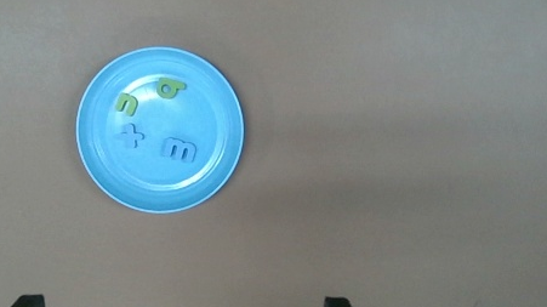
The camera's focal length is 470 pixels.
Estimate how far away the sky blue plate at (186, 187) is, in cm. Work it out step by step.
True size ~ 20.0 cm
Edges: (77, 130), (244, 130)
Size in the image = 244 - 77 = 167 px
Depth = focal length * true size / size in the image = 470 * 20.0 / 167 = 56.3 cm
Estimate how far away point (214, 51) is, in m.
0.578
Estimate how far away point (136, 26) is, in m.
0.569
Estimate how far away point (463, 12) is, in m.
0.586
